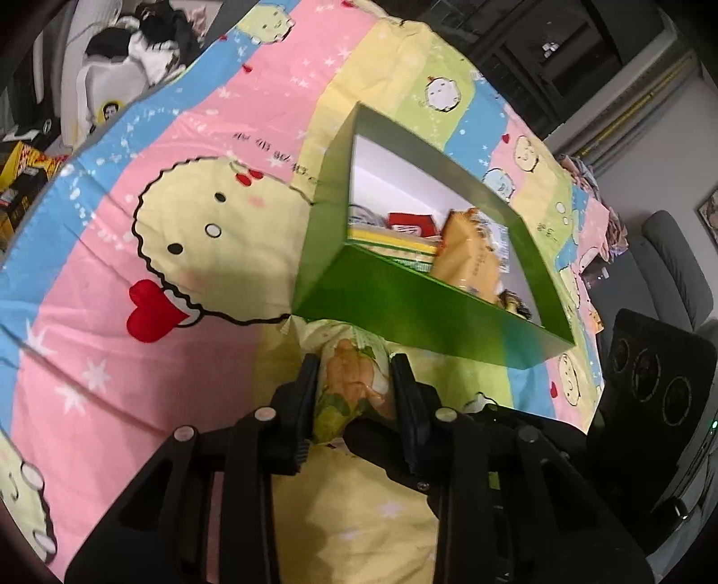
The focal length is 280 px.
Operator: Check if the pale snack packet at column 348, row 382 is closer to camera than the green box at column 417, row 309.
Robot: yes
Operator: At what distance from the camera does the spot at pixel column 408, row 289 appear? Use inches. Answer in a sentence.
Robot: Relative to the camera, the spot at pixel column 408, row 289 sits at a depth of 5.2 inches.
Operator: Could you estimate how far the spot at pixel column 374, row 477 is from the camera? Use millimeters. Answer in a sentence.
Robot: The z-distance from the camera to the spot at pixel column 374, row 477 is 132 millimeters.
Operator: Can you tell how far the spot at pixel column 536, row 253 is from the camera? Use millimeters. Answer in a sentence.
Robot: Seen from the camera, the spot at pixel column 536, row 253 lies at a depth of 293 millimeters.
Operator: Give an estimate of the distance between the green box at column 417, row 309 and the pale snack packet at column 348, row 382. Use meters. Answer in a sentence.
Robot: The distance from the green box at column 417, row 309 to the pale snack packet at column 348, row 382 is 0.066 meters.
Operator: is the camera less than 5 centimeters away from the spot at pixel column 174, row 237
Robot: no
